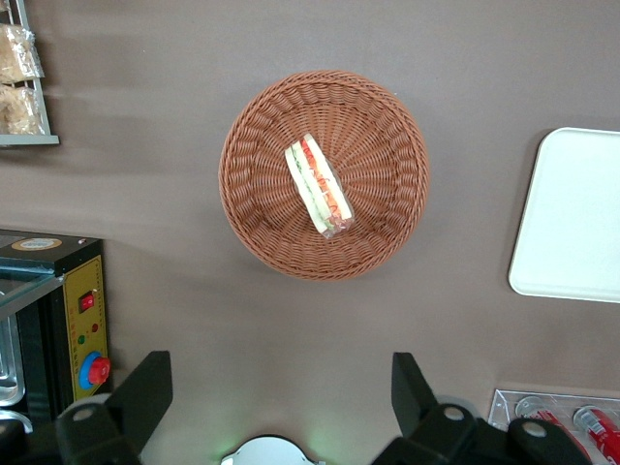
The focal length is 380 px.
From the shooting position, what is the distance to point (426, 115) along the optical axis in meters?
0.550

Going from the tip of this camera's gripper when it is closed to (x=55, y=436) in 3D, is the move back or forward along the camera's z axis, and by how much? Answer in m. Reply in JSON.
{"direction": "back", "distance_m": 0.065}

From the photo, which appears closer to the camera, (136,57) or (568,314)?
(136,57)

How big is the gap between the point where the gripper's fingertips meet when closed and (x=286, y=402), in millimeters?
584

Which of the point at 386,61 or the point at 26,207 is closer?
the point at 386,61

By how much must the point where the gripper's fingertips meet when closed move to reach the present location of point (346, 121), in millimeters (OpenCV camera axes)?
(61, -220, 379)

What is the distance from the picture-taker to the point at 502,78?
0.535 meters

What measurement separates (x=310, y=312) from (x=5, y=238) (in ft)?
1.609

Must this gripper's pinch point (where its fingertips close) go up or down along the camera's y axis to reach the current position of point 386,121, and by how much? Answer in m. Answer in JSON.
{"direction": "up", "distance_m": 0.214}

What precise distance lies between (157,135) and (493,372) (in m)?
0.689

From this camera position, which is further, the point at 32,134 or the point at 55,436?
the point at 32,134

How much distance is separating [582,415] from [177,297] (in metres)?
0.728

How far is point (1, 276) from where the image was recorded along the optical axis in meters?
0.511

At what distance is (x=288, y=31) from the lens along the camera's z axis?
0.526 metres

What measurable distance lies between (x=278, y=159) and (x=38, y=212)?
0.404 meters

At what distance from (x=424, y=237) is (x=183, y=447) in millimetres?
603

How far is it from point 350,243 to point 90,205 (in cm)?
42.0

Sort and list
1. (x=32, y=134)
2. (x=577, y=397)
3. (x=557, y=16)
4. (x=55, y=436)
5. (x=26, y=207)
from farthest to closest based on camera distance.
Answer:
(x=577, y=397)
(x=26, y=207)
(x=32, y=134)
(x=557, y=16)
(x=55, y=436)

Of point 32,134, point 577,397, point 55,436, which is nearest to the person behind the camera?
point 55,436

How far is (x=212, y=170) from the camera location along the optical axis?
0.580 metres

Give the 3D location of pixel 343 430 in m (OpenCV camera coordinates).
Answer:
(0.058, 0.363, 0.703)

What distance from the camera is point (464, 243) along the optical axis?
60.1 cm

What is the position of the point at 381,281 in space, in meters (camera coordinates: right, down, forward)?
(0.113, 0.072, 0.622)

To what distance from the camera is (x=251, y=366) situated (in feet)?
2.203

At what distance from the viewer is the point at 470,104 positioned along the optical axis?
21.45 inches

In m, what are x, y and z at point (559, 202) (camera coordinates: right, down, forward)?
(0.382, -0.054, 0.577)

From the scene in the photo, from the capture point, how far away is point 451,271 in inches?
24.17
